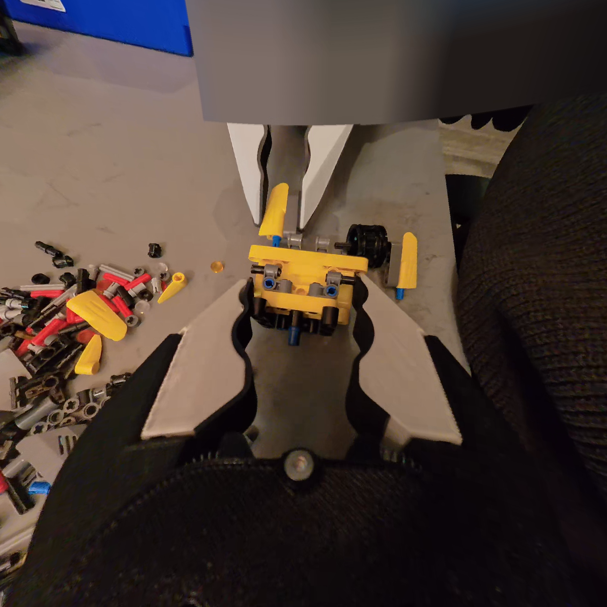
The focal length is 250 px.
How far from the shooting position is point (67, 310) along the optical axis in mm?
152

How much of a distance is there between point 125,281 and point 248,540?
16.8cm

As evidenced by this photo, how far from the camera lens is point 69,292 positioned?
0.155 m

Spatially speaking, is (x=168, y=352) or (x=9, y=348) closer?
(x=168, y=352)

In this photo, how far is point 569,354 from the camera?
4.62 inches

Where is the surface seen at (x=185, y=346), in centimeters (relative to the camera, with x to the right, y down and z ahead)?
(-4.0, 1.5, 8.6)

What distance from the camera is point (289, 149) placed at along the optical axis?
233mm

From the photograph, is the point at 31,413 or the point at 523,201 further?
the point at 523,201

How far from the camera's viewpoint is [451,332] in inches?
7.18

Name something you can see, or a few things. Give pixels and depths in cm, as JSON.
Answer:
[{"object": "grey bench", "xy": [131, 184], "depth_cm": 19.7}, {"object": "small orange round stud", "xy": [217, 266], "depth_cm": 17.8}]

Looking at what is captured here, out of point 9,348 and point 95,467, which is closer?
point 95,467

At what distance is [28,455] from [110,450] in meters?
0.104

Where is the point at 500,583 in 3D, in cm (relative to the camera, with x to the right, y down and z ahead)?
(3.0, 4.2, 3.8)

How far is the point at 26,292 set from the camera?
0.153 meters

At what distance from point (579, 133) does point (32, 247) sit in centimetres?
33.7

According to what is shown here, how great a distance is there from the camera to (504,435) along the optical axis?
6.2 cm

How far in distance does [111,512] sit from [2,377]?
0.150 m

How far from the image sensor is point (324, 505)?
46mm
